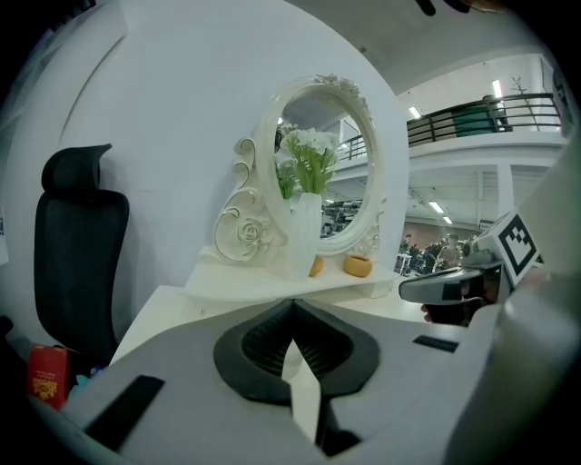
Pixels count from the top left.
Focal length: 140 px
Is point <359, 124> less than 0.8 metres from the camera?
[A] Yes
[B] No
[A] Yes
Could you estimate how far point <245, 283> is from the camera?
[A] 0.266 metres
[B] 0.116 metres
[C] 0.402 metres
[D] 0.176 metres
[A] 0.266 metres
